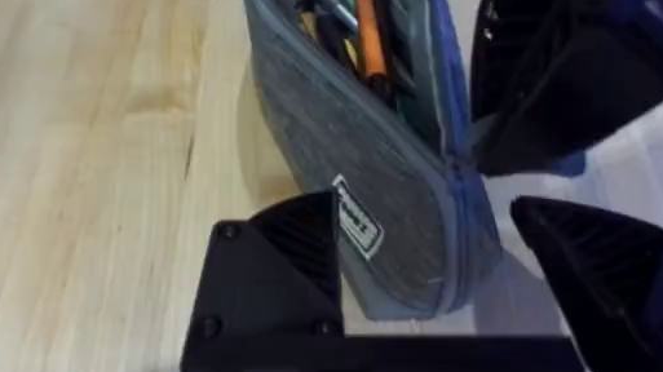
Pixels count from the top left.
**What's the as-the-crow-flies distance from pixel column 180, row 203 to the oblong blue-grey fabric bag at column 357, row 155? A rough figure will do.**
Best guess: 122 millimetres.

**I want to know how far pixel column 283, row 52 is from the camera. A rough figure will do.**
Pixel column 283, row 52 sits about 222 millimetres away.

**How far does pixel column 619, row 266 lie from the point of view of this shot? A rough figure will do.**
It's about 141 millimetres away.

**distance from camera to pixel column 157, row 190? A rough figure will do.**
Roughly 281 millimetres from the viewpoint.

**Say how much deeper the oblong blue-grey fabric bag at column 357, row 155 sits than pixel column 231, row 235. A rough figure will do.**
About 59 millimetres.

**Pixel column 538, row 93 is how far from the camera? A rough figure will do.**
The camera is 114 millimetres from pixel column 538, row 93.

